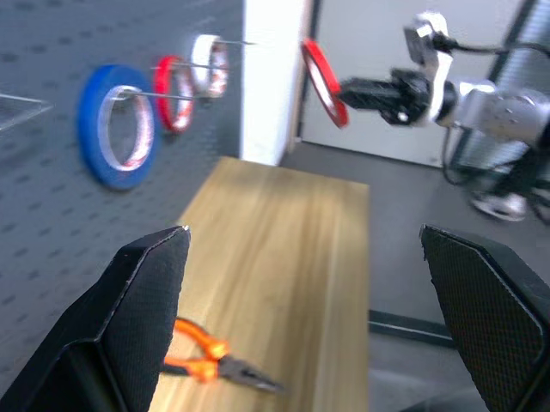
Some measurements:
From where the picture was taken, the point at (x=281, y=230) is about 20 inches away.
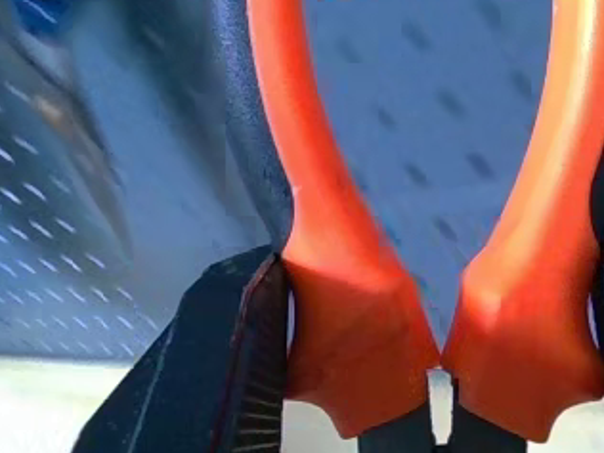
From where the picture was taken, the point at (x=90, y=427) is about 3 inches away.
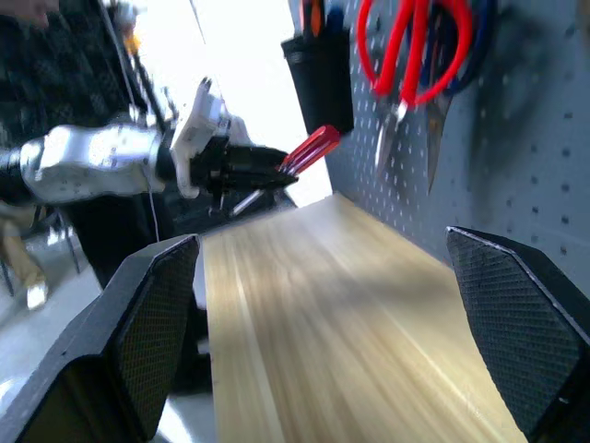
From where the picture was taken, the point at (x=223, y=320) is about 18 inches away.
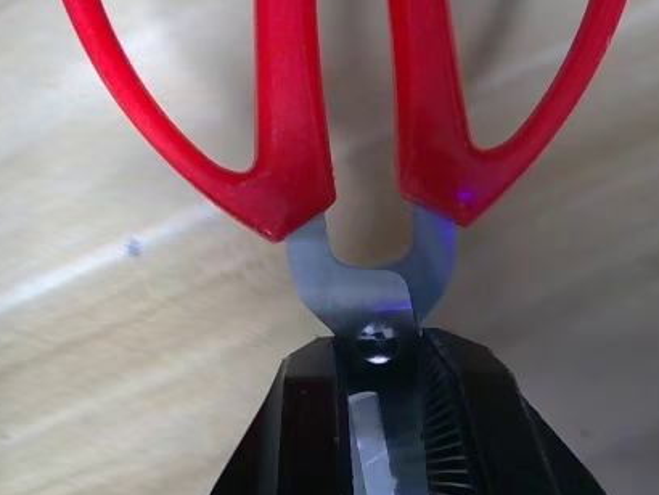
From where the picture was taken, the point at (x=319, y=184) is about 4 inches away.
